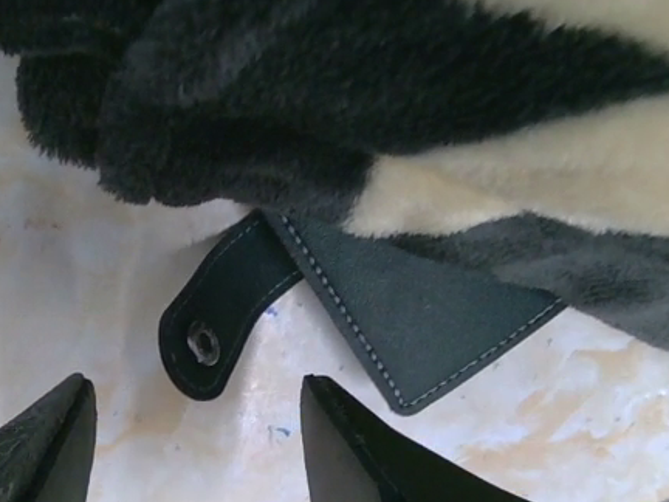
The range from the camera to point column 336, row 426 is 111 millimetres.
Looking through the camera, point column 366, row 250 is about 163 millimetres away.
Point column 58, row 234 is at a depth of 153 millimetres.
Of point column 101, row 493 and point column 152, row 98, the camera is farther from point column 101, row 493.
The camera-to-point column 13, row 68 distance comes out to 145 millimetres.
